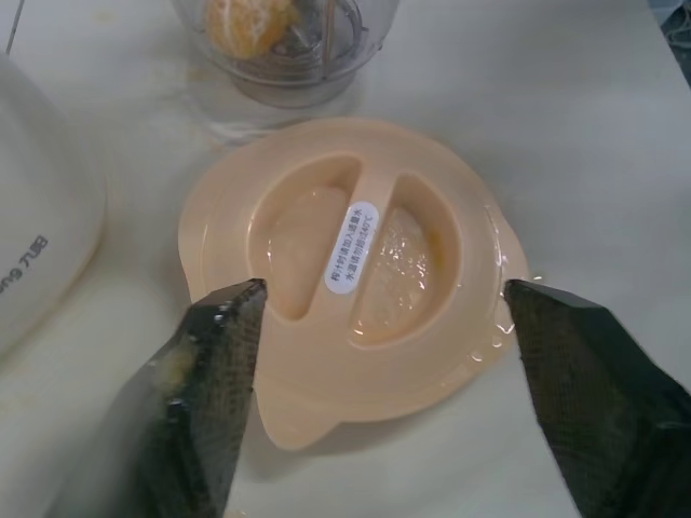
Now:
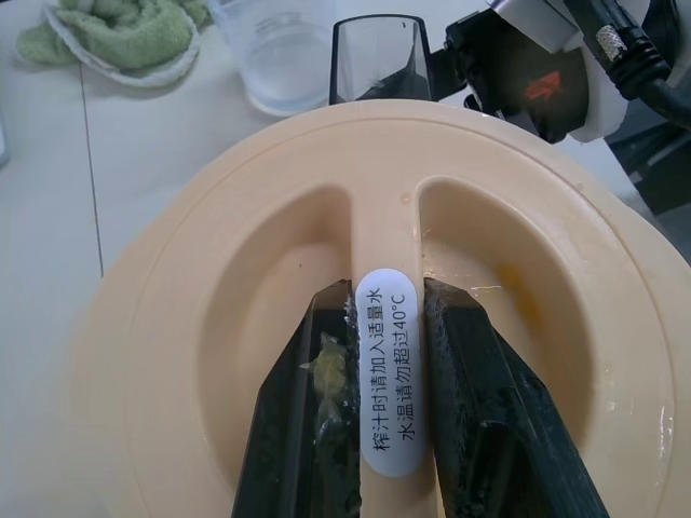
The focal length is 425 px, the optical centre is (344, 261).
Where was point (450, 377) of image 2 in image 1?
on the gripper
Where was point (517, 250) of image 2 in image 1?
moved
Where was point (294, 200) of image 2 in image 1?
moved
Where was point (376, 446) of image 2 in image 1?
moved
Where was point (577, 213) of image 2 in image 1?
moved
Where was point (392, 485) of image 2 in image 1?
moved
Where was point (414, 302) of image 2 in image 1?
moved
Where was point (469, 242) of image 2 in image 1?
moved
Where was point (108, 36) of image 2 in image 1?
out of view
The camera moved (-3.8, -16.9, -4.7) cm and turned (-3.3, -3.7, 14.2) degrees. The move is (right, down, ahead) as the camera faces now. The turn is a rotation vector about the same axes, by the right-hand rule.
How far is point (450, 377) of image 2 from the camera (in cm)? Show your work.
In image 1: it moves with the camera, so can't triangulate
Estimated depth ~ 6.8 cm
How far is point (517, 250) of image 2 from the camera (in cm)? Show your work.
In image 1: it moved, so can't triangulate
Estimated depth ~ 10.6 cm
